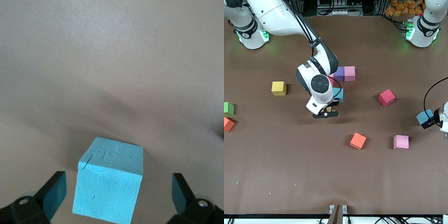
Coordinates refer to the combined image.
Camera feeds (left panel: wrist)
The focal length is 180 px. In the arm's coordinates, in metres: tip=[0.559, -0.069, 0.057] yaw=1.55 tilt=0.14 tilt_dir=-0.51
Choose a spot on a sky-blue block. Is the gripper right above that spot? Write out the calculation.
Sky-blue block: at (110, 187)
Where the gripper would land: (119, 181)
Error right in the picture ≈ -0.009 m
Error up in the picture ≈ -0.006 m
Picture right, in the arm's axes = (cos(yaw), sin(yaw)) = (cos(1.55), sin(1.55)) = (0.021, 1.000)
Picture up, in the arm's axes = (-sin(yaw), cos(yaw)) = (-1.000, 0.021)
Move = error right · picture right + error up · picture up = -0.009 · (0.021, 1.000) + (-0.006) · (-1.000, 0.021) = (0.006, -0.009) m
Goal = tip + move = (0.559, -0.069) + (0.006, -0.009) = (0.565, -0.078) m
Length of the move = √(0.006² + (-0.009)²) = 0.011 m
Lined up (within 0.02 m)? 0.011 < 0.02, so yes
